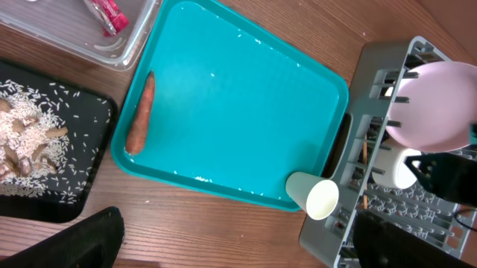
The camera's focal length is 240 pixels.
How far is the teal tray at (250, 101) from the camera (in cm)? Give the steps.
Real size ≈ 30.3 cm
Opposite edges: (203, 191), (263, 29)
Size in the image = √((263 - 203)² + (191 - 29)²) = 173 px
Distance from the camera = focal length × real size / size in the image = 240 × 30.3 / 173 = 42.0 cm
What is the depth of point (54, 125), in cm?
33.1
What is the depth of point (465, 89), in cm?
45.9
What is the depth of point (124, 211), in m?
0.393
